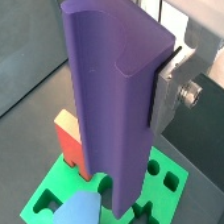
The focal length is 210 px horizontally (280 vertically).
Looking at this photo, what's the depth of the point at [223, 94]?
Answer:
14.7 in
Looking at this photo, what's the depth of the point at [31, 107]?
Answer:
20.9 in
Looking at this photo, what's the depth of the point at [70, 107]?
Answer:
21.0 in
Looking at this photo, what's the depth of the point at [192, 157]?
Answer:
18.1 in
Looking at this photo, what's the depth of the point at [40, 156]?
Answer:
18.4 in
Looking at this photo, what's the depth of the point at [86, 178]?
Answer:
15.1 in
